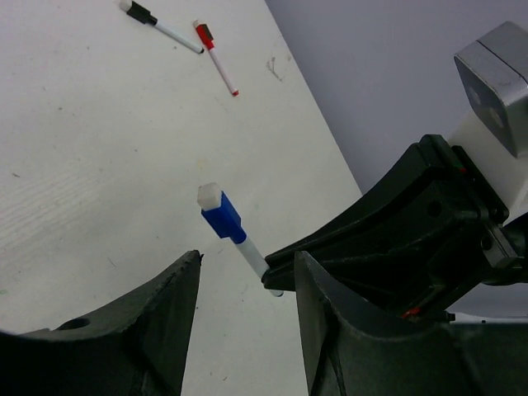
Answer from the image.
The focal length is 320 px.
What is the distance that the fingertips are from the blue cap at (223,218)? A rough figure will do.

Around 25 mm

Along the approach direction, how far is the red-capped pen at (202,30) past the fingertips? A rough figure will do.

Around 385 mm

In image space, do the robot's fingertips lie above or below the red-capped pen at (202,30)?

Below

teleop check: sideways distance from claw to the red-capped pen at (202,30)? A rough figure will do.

80 mm to the left

